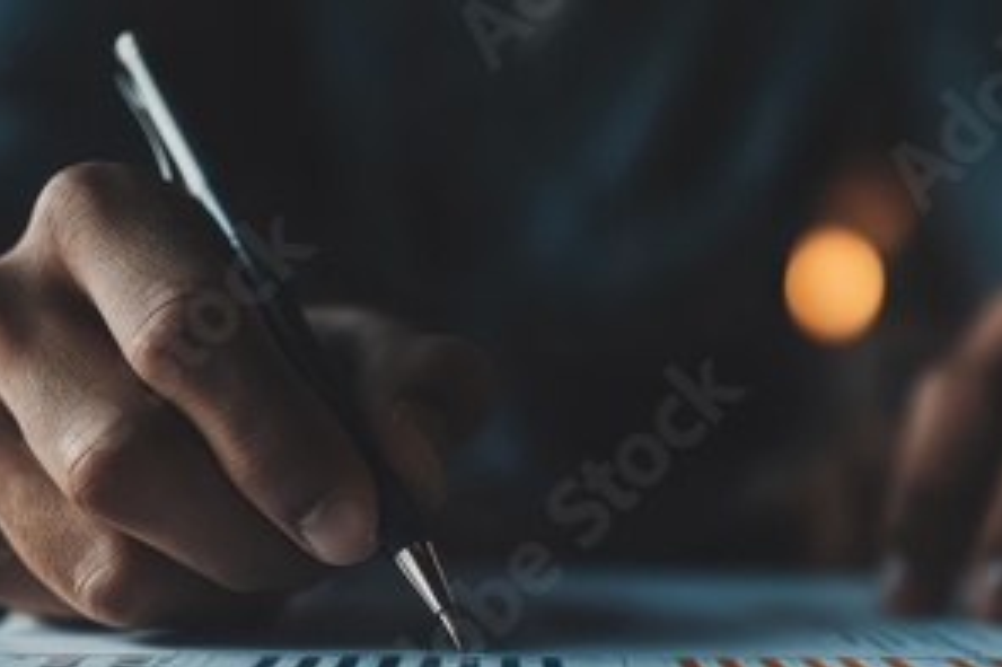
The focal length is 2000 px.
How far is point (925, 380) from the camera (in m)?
0.435
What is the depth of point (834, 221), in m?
0.449
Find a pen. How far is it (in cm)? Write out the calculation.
Position in the image: (289, 336)
Edge pixels: (120, 38), (458, 648)
Size in the image = sqrt((458 - 120)^2 + (648 - 38)^2) = 697 px
True size: about 13.2 cm
Depth = focal length * true size / size in the image = 2000 * 13.2 / 697 = 37.9 cm
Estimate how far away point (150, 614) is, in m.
0.392
